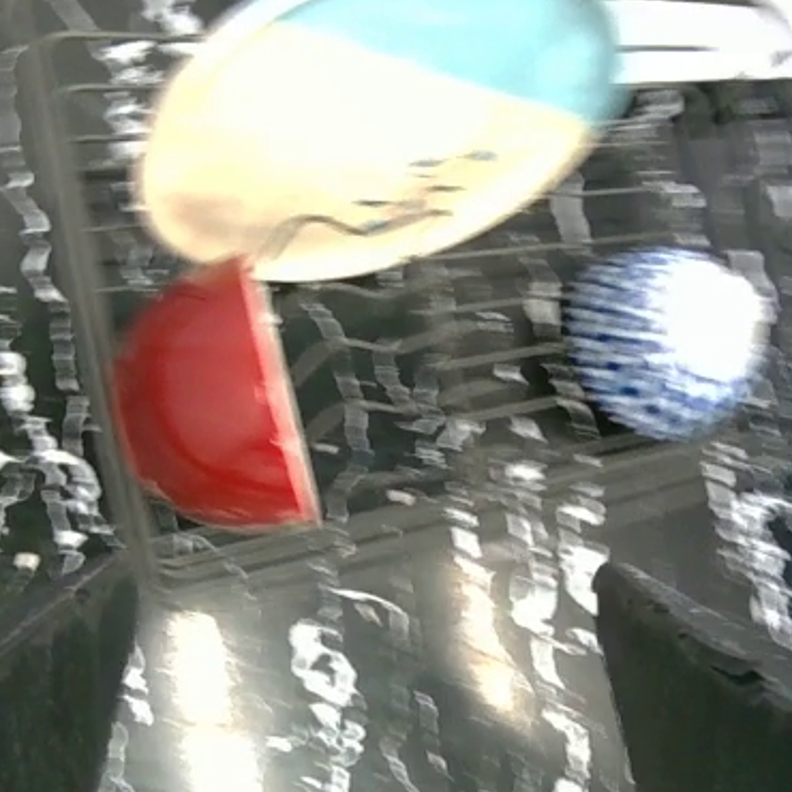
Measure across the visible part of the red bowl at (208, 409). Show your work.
Physical size ≈ 9.5 cm
Edges: (175, 282), (232, 526)
Size in pixels = sqrt((232 - 175)^2 + (526 - 282)^2) = 251 px
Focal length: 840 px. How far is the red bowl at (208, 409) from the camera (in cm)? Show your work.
Depth = focal length * physical size / size in pixels = 840 * 9.5 / 251 = 31.8 cm
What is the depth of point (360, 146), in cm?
34.3
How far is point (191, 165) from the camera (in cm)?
32.0
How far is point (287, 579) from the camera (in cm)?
41.8
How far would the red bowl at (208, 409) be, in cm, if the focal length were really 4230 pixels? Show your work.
Depth = focal length * physical size / size in pixels = 4230 * 9.5 / 251 = 160.1 cm
